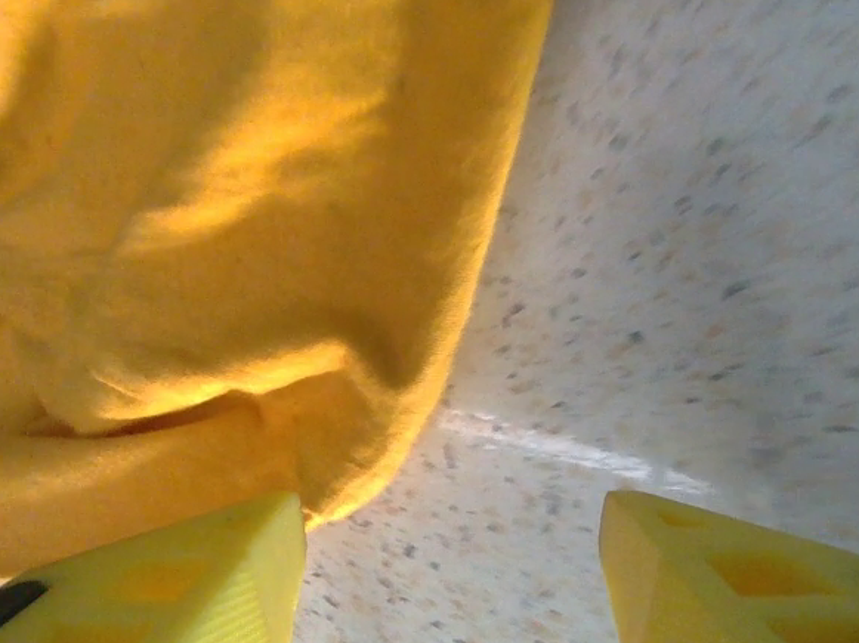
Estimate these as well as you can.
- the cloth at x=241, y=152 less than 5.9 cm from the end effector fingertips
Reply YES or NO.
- NO.
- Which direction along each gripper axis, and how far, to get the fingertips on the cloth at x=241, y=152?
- Left by 4.6 cm, up by 4.7 cm and forward by 6.0 cm.
